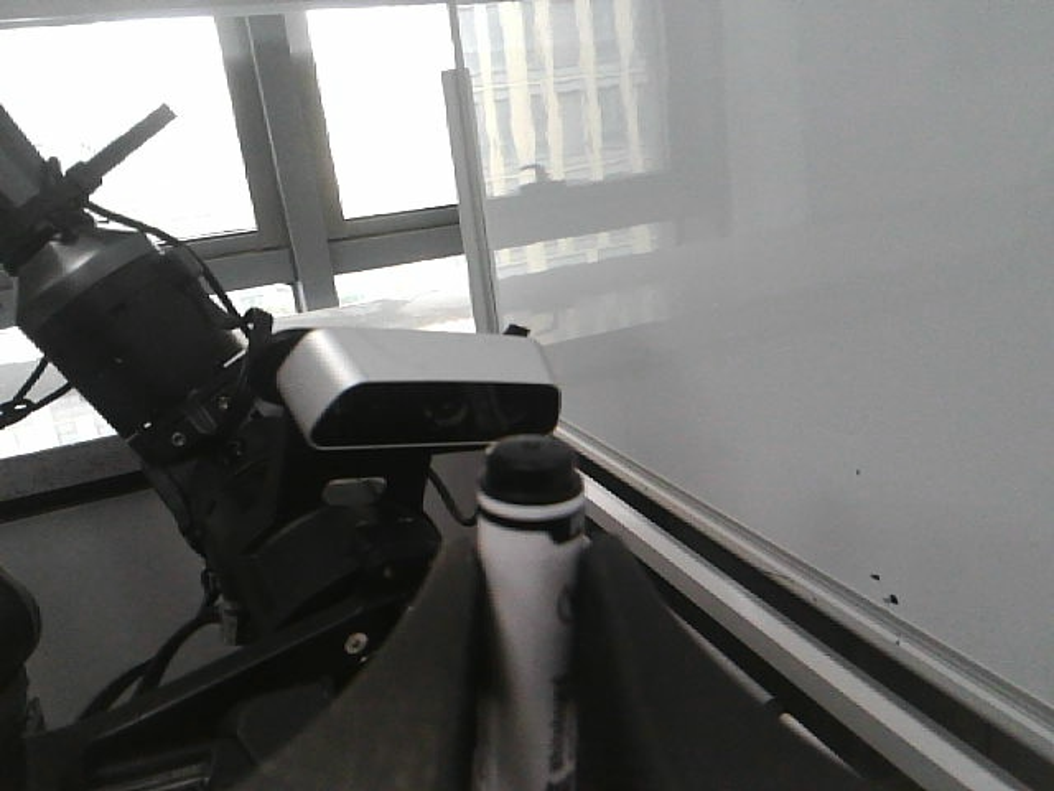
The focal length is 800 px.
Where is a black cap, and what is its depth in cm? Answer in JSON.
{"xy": [529, 470], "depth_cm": 10.7}
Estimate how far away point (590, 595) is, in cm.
9.4
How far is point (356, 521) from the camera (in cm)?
21.5
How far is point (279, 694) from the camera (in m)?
0.173
